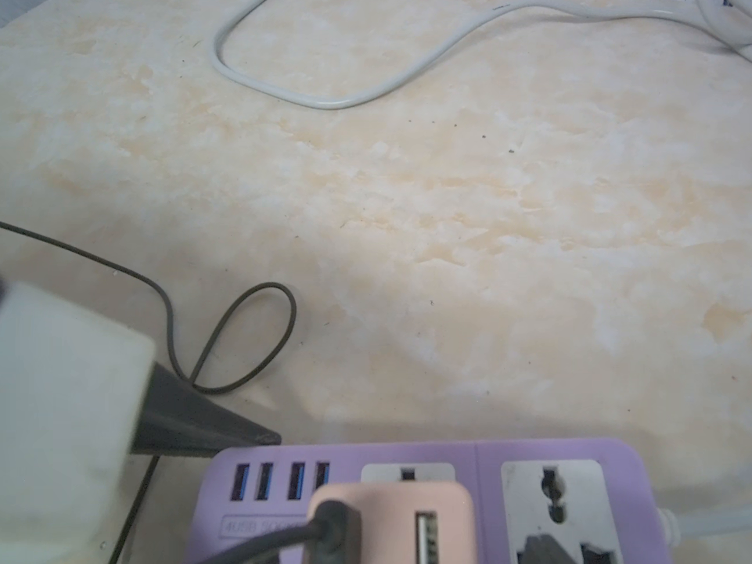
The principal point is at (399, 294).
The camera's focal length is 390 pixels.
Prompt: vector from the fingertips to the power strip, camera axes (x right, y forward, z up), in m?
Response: [0.050, 0.022, 0.001]

